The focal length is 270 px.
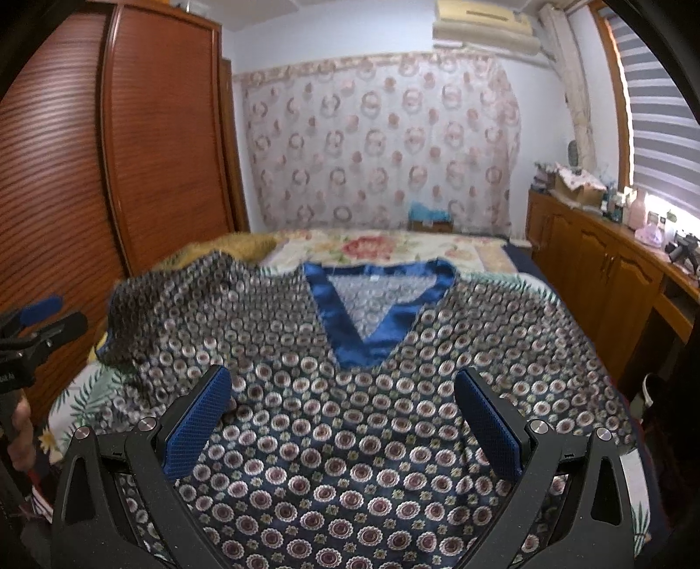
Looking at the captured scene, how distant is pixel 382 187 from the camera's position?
6.678 ft

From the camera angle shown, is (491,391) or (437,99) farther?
(437,99)

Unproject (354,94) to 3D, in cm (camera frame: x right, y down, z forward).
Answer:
(8.8, -153.3, 170.5)

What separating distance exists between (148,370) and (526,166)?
2480 millimetres

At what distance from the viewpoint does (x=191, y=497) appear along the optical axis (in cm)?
13.4

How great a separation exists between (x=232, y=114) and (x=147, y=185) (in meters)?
1.522

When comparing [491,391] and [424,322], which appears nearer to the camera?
[491,391]

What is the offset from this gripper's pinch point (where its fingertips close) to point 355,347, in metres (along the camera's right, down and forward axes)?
(0.013, 0.025, 0.156)

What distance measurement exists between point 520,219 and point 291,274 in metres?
2.195

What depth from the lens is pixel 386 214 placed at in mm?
2130

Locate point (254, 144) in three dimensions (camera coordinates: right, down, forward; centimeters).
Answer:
(-77.4, -127.9, 203.5)

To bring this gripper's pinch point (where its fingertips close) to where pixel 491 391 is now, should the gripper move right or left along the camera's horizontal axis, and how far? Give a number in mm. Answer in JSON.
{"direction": "right", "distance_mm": 53}

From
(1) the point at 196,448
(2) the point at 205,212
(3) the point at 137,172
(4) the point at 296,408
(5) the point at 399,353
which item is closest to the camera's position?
(1) the point at 196,448

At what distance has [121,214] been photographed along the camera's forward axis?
693 millimetres

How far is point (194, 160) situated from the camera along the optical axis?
3.368 ft

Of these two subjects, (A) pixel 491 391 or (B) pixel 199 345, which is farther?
(B) pixel 199 345

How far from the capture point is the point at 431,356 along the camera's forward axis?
0.845 feet

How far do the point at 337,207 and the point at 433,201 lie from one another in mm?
799

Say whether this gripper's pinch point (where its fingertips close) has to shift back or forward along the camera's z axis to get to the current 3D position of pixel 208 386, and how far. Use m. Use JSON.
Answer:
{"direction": "back", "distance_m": 0.041}

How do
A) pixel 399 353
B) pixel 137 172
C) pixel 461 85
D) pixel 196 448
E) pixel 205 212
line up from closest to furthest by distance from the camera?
pixel 196 448 < pixel 399 353 < pixel 137 172 < pixel 205 212 < pixel 461 85

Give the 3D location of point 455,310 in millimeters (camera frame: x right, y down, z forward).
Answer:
(134, 24, 301)

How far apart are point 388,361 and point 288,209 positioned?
2.226 m

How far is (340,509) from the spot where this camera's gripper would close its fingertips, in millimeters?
110

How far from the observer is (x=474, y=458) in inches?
5.82

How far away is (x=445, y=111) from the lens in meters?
1.625

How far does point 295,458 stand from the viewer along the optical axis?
0.567 ft

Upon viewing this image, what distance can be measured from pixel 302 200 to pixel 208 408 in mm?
2298
